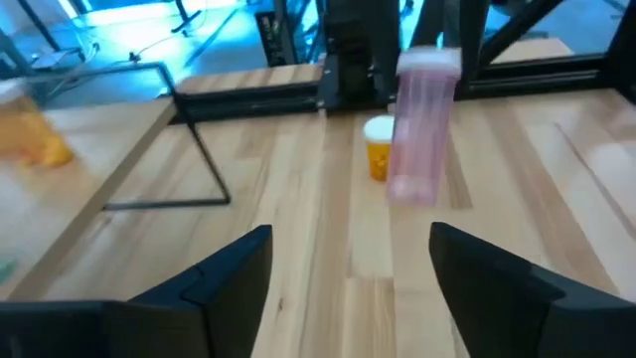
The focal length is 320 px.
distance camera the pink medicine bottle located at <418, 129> 5.2 inches
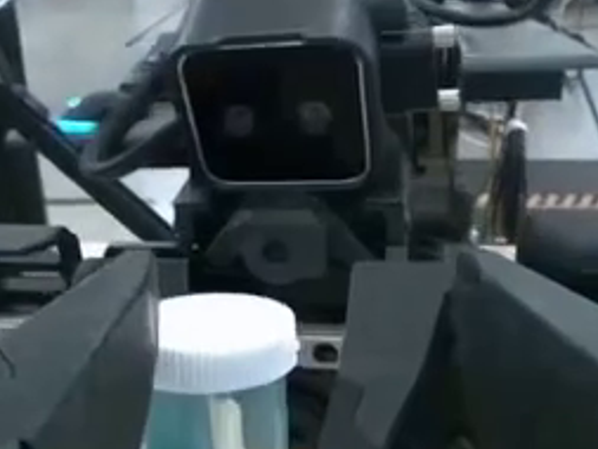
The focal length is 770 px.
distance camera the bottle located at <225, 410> 4.3 inches
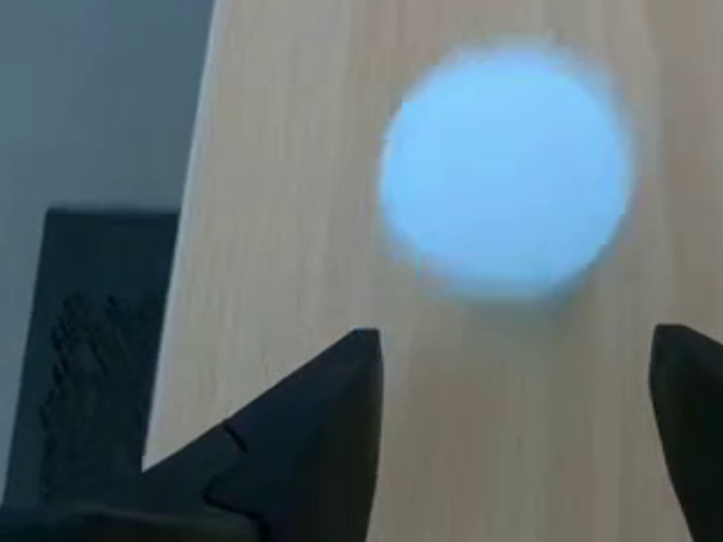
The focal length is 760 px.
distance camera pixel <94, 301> 25.3 inches
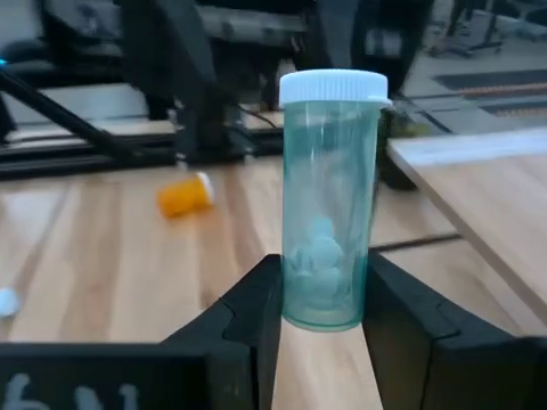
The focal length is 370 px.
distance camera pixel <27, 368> 1.4 inches
